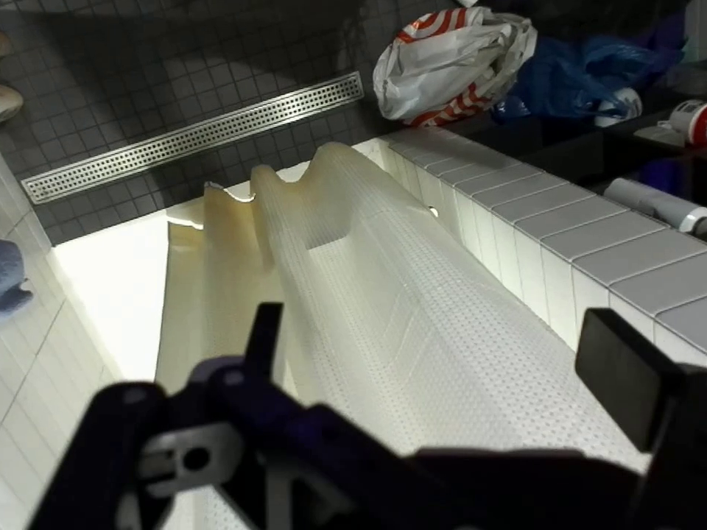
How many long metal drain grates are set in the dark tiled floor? One
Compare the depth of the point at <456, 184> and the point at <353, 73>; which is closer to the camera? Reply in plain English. Should be the point at <456, 184>.
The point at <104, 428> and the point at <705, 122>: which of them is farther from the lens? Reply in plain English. The point at <705, 122> is deeper.
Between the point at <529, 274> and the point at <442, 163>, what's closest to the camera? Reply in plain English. Closer: the point at <529, 274>
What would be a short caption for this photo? Shower curtain beside a tiled ledge
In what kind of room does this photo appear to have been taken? Bathroom
